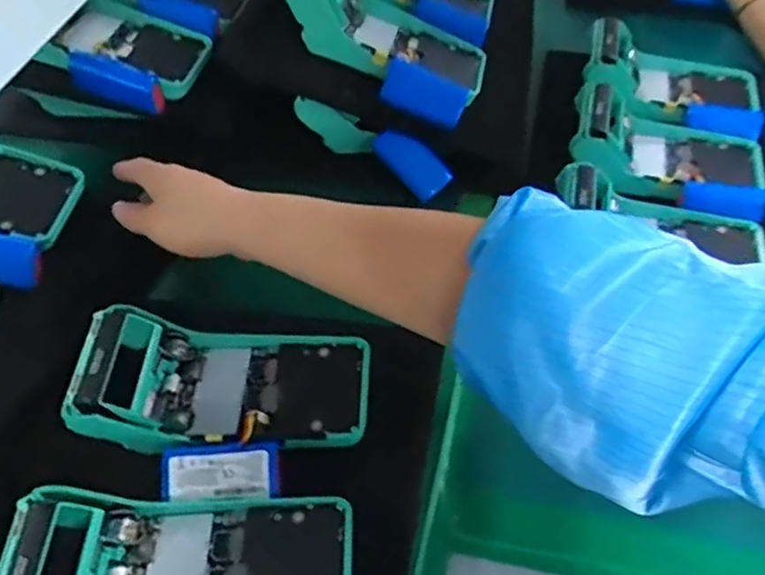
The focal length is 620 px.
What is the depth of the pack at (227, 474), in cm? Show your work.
Edges: (161, 473), (278, 469)
Actual span ≈ 7.0 cm
Span in pixels = √((278 − 161)² + (473 − 469)²) = 117 px
Depth = focal length × actual span ÷ span in pixels = 620 × 7.0 ÷ 117 = 37.1 cm
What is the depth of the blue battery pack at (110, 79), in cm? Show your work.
Edges: (67, 65), (165, 101)
Actual span ≈ 8.4 cm
Span in pixels = √((165 − 67)² + (101 − 65)²) = 104 px
Depth = focal length × actual span ÷ span in pixels = 620 × 8.4 ÷ 104 = 50.1 cm
